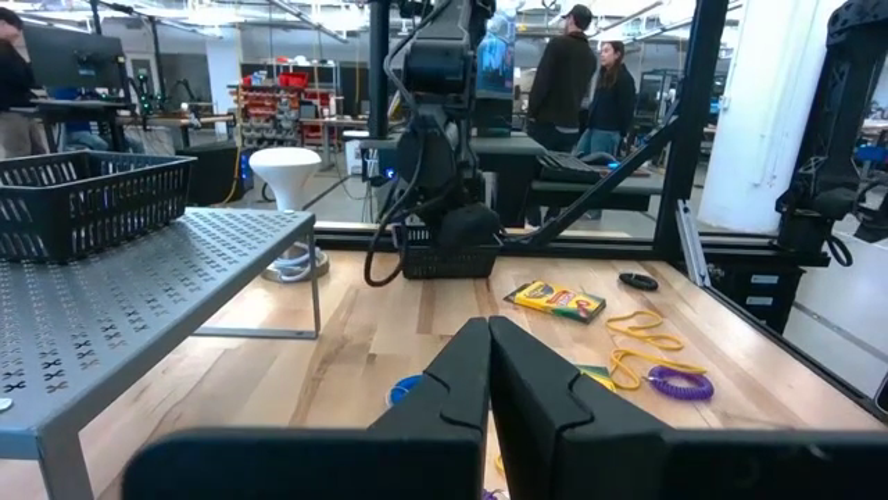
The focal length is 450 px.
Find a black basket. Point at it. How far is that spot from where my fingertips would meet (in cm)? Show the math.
Where the fingertips would meet: pixel (489, 333), depth ≈ 11.0 cm
Black basket: pixel (433, 263), depth ≈ 65.1 cm
Ahead = object depth − fingertip depth = 65.1 − 11.0 = 54.1 cm
Right of the fingertips ≈ -3.0 cm
Down from the fingertips ≈ -0.7 cm
Distance = √(ahead² + right² + down²) = √(54.1² + (-3.0)² + (-0.7)²) = 54.2 cm
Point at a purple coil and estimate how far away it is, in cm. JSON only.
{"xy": [698, 393], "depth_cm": 40.4}
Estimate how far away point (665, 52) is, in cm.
351.2
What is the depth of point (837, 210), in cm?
71.2
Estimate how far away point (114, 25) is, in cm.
371.4
